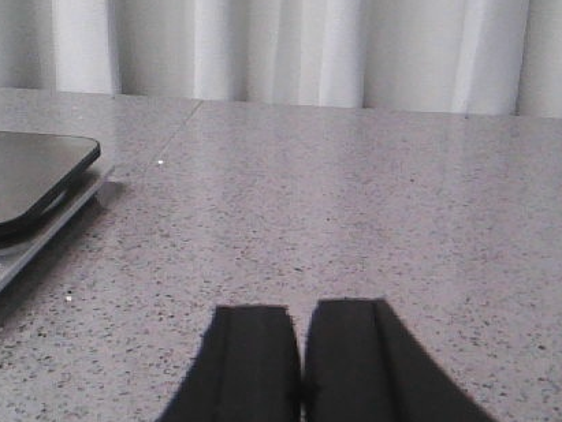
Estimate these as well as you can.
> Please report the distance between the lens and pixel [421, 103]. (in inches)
29.0in
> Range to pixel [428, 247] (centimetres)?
41.7cm
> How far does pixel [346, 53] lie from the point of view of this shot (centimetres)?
71.4cm
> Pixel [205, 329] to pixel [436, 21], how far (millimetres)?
501mm
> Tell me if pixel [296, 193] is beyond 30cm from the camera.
yes
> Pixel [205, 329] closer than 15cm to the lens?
no
